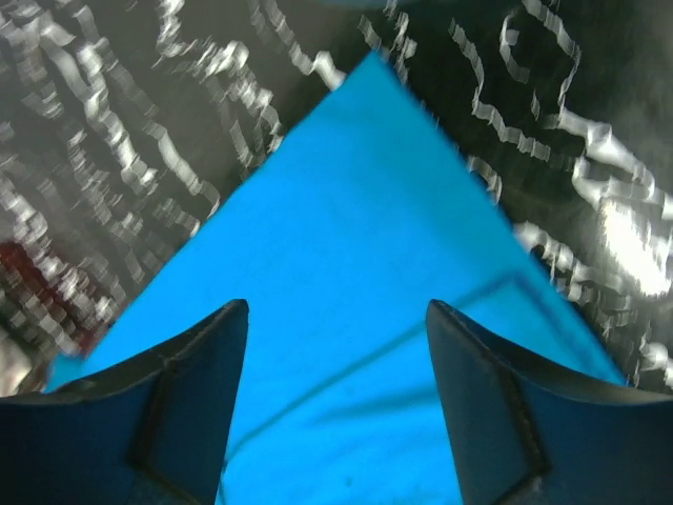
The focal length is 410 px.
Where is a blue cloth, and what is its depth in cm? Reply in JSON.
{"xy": [363, 223], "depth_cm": 26.5}
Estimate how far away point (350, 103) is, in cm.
23.8
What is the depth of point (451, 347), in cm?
11.6
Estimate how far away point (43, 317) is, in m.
0.515
